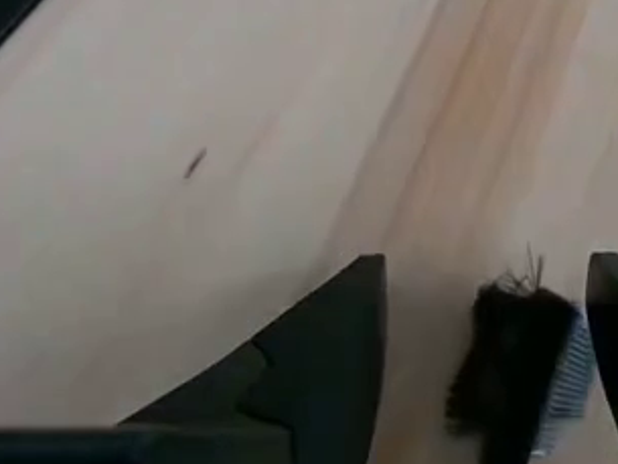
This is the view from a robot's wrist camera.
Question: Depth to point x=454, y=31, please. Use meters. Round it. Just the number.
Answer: 0.13

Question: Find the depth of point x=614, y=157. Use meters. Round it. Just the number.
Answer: 0.12

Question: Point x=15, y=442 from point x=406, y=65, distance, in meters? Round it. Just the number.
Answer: 0.10

